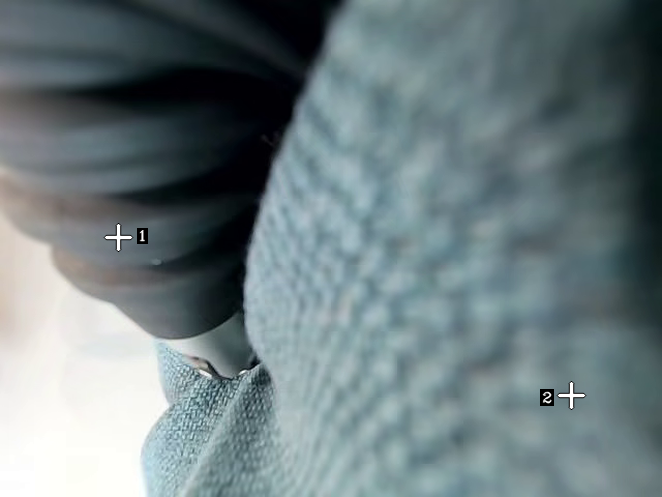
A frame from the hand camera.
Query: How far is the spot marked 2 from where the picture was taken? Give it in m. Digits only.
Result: 0.064
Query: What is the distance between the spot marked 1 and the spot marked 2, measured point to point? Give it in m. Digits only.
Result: 0.105
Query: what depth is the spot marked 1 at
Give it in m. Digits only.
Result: 0.074
